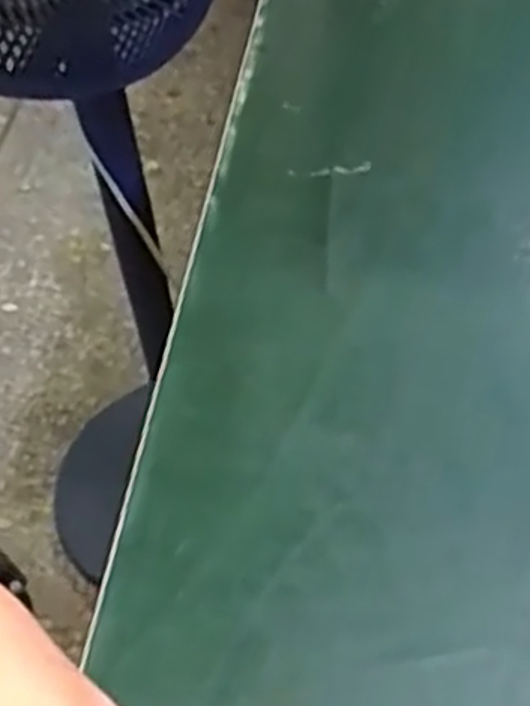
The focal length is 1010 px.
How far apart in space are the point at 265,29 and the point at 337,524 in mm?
262

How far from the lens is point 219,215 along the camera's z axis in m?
0.39

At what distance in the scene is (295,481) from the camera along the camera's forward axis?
1.044 ft

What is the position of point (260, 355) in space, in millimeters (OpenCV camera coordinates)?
(-1, 1, 355)

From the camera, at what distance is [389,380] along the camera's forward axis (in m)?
0.35

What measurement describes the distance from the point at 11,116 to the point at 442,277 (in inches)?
49.50

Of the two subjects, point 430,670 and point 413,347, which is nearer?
point 430,670

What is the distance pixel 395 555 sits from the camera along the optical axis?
0.30 meters

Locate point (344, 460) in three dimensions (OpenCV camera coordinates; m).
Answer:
(0.026, 0.035, 0.324)

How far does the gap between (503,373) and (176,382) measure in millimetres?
111

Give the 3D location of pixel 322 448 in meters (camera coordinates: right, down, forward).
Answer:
(0.019, 0.031, 0.328)

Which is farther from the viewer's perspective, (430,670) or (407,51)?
(407,51)

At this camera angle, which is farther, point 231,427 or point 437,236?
point 437,236

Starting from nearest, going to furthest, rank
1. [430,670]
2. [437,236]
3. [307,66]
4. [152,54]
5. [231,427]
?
[430,670], [231,427], [437,236], [307,66], [152,54]

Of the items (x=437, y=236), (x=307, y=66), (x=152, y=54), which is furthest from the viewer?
(x=152, y=54)

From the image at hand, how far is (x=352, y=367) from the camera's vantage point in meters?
0.35

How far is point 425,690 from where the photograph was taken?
0.27 meters

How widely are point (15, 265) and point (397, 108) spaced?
3.303 feet

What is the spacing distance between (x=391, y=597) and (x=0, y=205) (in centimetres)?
121.2

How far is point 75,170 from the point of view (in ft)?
4.74

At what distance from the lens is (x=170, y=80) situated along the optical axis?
1.54 metres

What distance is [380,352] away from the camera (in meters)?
0.35

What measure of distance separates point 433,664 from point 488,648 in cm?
1.7
